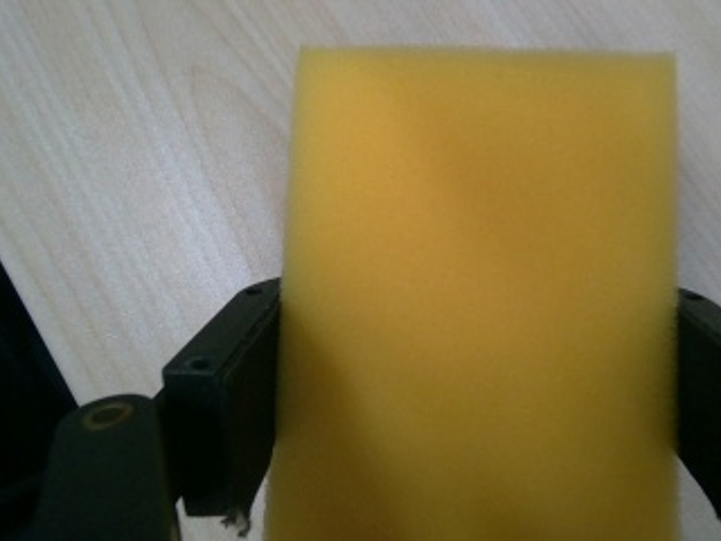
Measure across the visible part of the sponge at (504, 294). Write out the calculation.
True span: about 6.7 cm
Endpoints: (282, 294), (674, 294)
Apparent span = 674 - 282 = 392 px
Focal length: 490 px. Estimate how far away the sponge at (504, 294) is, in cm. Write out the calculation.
Distance from the camera = focal length * true span / apparent span = 490 * 6.7 / 392 = 8.4 cm
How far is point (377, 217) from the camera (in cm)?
8.3
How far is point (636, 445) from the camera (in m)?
0.079
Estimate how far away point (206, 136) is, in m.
0.127
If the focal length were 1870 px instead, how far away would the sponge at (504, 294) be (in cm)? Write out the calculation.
Distance from the camera = focal length * true span / apparent span = 1870 * 6.7 / 392 = 32.0 cm
